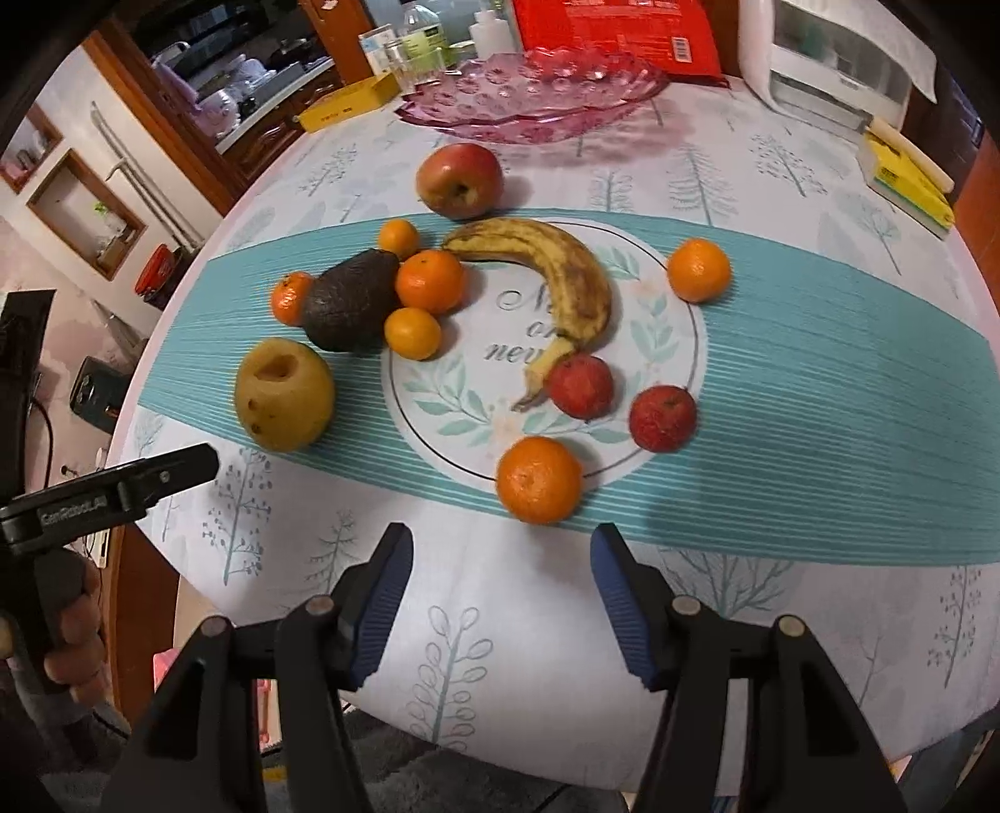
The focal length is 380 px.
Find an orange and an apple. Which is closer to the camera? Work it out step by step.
Orange: pixel (539, 479), depth: about 16.3 cm
Apple: pixel (460, 179), depth: about 23.0 cm
Comparison: 16.3 < 23.0
Closer to the camera: orange
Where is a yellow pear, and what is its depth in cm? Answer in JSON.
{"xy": [285, 394], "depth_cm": 19.0}
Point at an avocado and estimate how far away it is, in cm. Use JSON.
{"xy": [350, 301], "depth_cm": 21.1}
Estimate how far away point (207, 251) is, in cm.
41.4
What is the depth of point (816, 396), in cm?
17.2
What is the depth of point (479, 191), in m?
0.239
